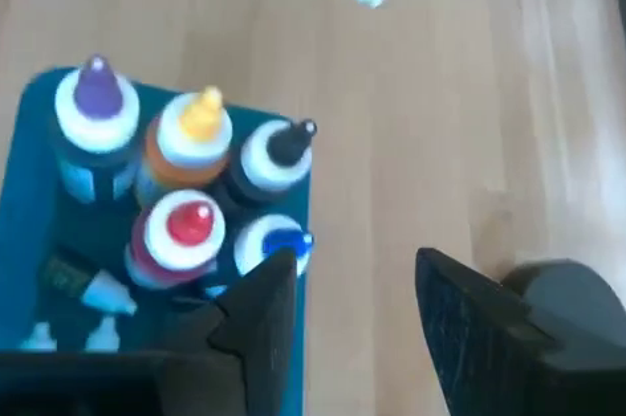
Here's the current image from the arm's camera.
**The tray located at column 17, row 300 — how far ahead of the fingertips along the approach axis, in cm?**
It's 7.1cm.

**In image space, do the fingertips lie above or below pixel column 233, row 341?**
The fingertips appear above pixel column 233, row 341 in the 2D image.

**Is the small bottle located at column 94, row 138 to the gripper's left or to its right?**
Left, no doubt.

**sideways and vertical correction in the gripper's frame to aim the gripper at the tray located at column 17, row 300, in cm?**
The gripper should go 14.5cm left and 5.5cm down.

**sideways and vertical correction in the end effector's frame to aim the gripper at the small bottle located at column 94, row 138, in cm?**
Move the gripper 9.0cm left and 2.3cm up.

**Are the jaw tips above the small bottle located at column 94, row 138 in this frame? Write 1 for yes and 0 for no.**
0.

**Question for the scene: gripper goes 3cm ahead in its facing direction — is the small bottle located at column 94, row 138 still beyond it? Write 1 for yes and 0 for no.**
1

